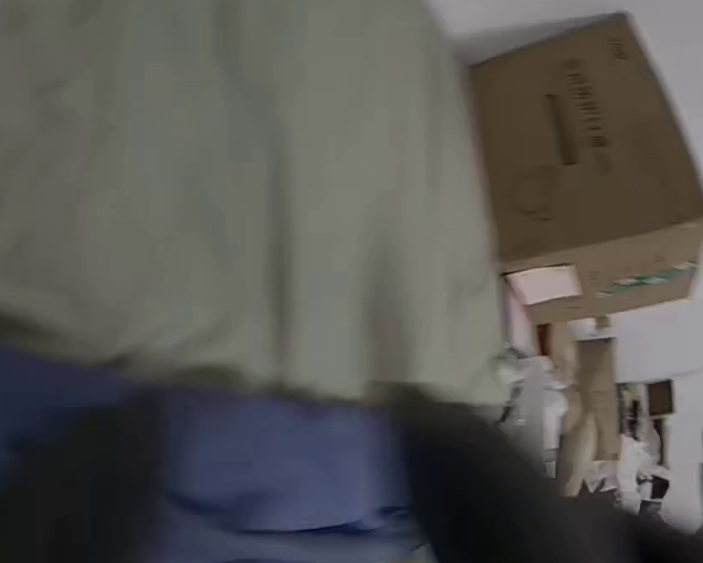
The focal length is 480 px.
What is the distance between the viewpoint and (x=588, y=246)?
3.119 feet

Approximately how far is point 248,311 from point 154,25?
7.60 inches

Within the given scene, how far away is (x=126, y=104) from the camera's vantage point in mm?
232

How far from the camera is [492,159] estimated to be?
112.8 centimetres

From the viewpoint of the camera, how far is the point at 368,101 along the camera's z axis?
1.728 feet

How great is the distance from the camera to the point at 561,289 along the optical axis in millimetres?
1155

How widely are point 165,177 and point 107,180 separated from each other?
40 mm

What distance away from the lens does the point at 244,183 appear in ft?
1.035

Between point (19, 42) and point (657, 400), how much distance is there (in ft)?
11.561

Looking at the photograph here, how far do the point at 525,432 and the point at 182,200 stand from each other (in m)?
0.983

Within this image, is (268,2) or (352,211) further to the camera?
(352,211)

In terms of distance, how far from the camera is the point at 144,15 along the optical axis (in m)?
0.246

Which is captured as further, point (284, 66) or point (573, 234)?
point (573, 234)

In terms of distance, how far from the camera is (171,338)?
247 mm

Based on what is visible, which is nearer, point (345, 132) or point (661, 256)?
point (345, 132)

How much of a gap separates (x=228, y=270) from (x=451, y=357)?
16.67 inches

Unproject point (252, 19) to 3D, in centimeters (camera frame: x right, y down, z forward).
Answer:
(-7.8, -21.3, 34.7)

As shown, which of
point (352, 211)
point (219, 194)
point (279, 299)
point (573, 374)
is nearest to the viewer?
point (219, 194)

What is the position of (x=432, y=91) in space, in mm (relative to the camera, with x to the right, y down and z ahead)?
(151, -331, 805)

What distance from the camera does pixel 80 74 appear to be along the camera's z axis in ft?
0.670

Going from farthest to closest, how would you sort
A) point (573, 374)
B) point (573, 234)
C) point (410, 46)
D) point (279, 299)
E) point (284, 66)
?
1. point (573, 374)
2. point (573, 234)
3. point (410, 46)
4. point (284, 66)
5. point (279, 299)

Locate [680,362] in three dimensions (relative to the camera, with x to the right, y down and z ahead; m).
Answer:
(2.127, 0.605, 2.700)

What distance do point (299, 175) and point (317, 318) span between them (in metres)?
0.114
